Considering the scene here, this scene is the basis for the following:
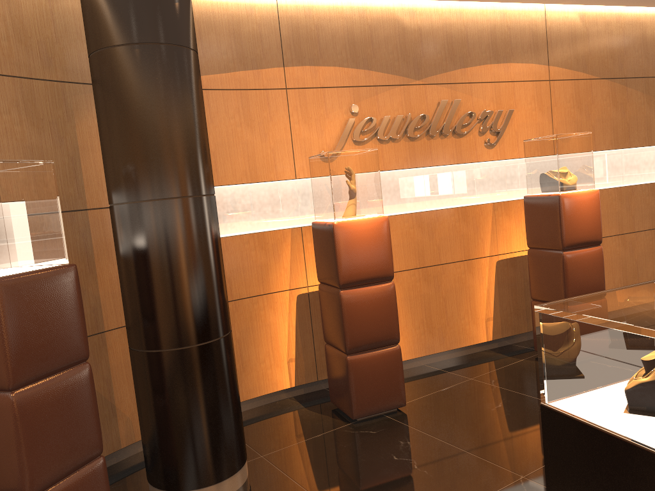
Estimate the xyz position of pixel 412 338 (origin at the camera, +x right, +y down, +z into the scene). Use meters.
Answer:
(0.79, 0.86, 5.25)

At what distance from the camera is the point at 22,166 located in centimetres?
255

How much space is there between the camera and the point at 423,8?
5121 millimetres

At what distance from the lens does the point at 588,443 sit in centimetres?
192

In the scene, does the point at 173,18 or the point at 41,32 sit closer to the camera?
the point at 173,18

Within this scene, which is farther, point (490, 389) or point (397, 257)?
point (397, 257)

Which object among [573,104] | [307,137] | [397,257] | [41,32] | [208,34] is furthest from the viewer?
[573,104]

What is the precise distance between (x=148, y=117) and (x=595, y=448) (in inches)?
102

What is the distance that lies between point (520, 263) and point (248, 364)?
2.89 metres

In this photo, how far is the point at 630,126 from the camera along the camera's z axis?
6.13 m

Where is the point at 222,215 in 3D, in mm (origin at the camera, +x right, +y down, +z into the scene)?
(-830, -240, 4476)

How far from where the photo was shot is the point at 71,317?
2701mm

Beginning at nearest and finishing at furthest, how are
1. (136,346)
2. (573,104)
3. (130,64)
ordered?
1. (130,64)
2. (136,346)
3. (573,104)

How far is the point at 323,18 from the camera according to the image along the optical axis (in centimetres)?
478

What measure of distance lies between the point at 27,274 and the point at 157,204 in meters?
0.79

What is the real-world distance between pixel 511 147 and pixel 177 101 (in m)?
3.59

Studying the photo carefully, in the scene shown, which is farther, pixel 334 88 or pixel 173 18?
pixel 334 88

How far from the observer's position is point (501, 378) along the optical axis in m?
4.80

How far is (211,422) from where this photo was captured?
3268mm

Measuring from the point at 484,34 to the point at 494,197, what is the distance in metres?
1.55

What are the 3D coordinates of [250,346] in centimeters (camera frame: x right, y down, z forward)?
(-63, 82, 463)

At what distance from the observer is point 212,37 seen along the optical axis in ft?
14.4

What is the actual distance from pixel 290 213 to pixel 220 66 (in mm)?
1292
